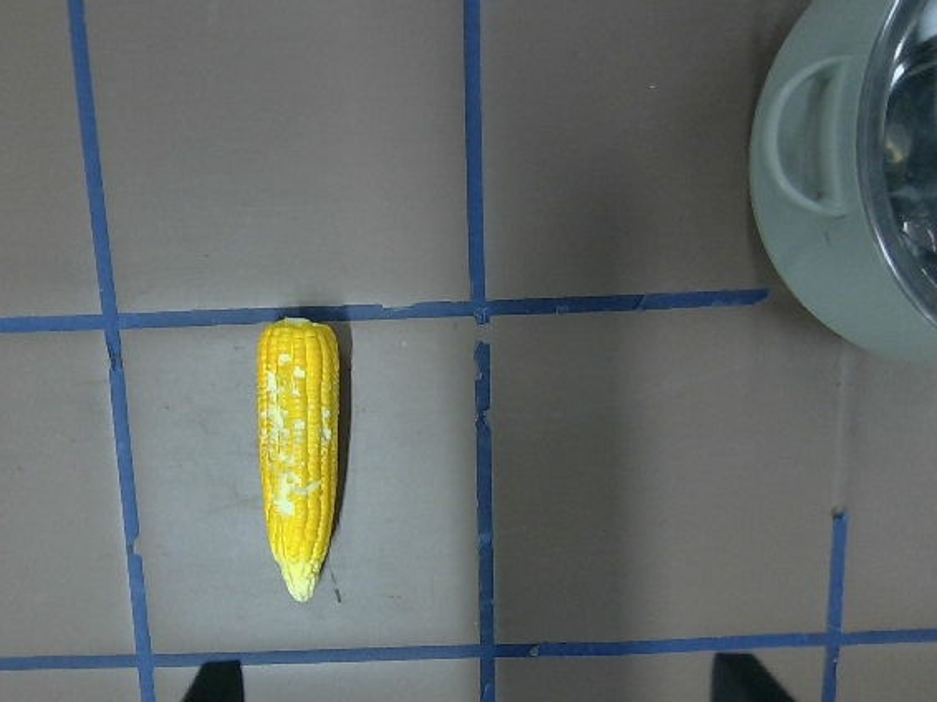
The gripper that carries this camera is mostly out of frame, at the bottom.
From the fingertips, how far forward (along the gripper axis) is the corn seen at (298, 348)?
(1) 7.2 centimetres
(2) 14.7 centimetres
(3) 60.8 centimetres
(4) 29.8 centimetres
4
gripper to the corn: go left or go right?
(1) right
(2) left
2
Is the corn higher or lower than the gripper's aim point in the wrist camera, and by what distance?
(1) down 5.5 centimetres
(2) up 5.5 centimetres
2
